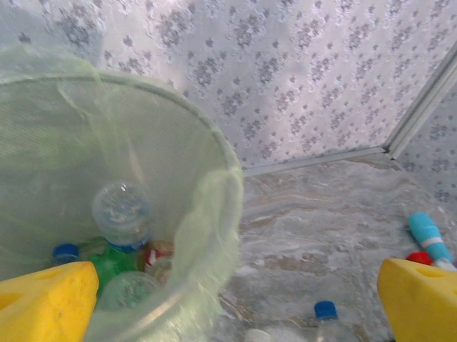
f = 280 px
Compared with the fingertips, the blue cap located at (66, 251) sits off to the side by 0.237 metres left.
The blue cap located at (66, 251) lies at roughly 0.392 metres from the camera.
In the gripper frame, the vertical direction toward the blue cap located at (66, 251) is down.
